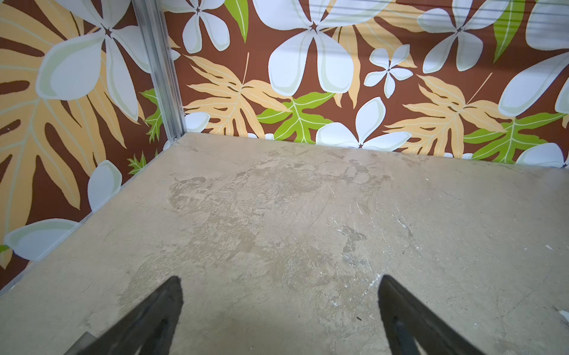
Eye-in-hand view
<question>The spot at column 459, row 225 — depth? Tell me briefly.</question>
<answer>The spot at column 459, row 225 has a depth from the camera of 29.5 centimetres.</answer>
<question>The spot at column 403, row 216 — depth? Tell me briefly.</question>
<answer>The spot at column 403, row 216 has a depth from the camera of 30.2 centimetres.</answer>
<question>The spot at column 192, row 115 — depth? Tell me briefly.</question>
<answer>The spot at column 192, row 115 has a depth from the camera of 51.3 centimetres.</answer>
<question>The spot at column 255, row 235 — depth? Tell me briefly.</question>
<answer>The spot at column 255, row 235 has a depth from the camera of 25.9 centimetres.</answer>
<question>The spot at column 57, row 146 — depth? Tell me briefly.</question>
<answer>The spot at column 57, row 146 has a depth from the camera of 26.8 centimetres.</answer>
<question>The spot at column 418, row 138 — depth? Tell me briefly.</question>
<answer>The spot at column 418, row 138 has a depth from the camera of 49.4 centimetres.</answer>
